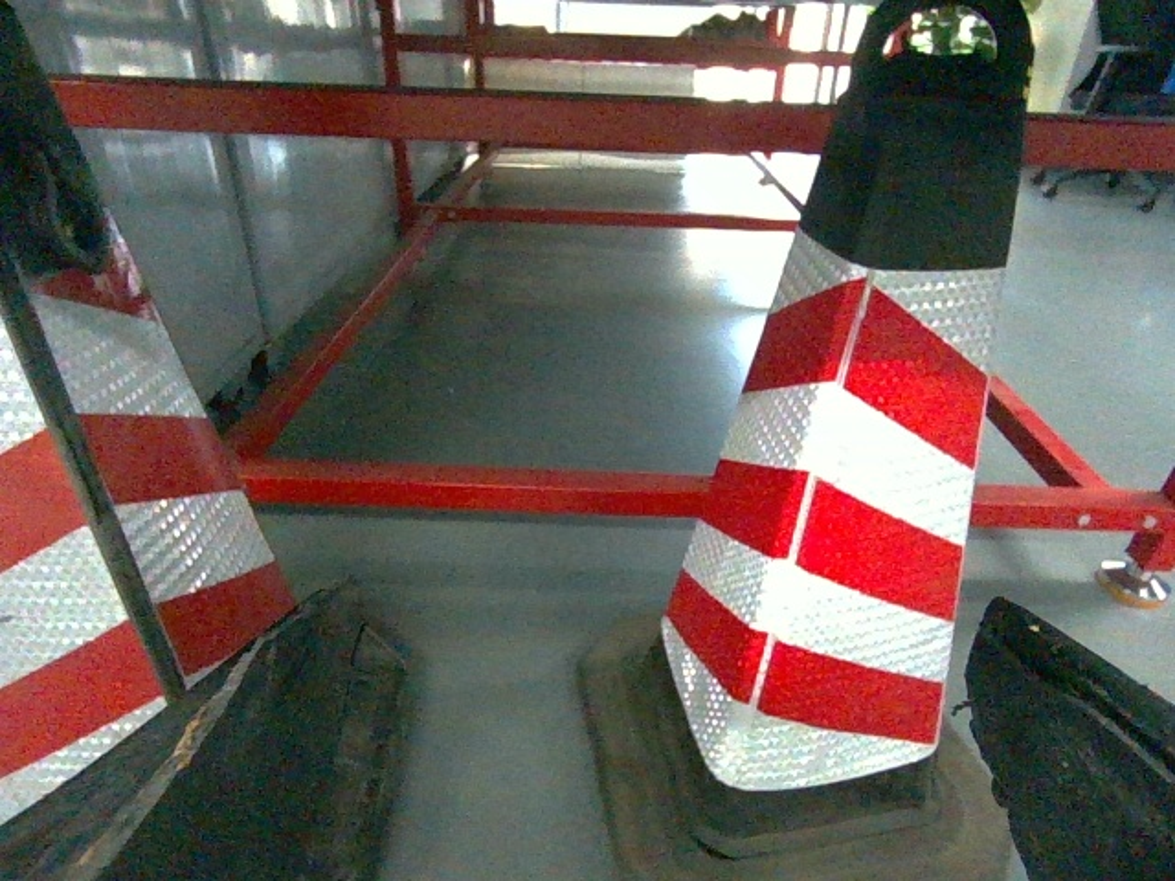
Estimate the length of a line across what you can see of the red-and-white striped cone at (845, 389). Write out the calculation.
Physical size ≈ 16.0 cm
Edges: (750, 376), (982, 409)
Apparent size = √((982 - 750)² + (409 - 376)²) = 234 px
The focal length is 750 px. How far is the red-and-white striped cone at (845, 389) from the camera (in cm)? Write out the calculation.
Depth = focal length · physical size / apparent size = 750 · 16.0 / 234 = 51.3 cm
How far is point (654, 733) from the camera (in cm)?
72.5
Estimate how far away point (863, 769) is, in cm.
60.6
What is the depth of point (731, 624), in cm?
58.2
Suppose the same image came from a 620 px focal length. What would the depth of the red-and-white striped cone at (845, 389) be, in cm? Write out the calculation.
Depth = focal length · physical size / apparent size = 620 · 16.0 / 234 = 42.4 cm
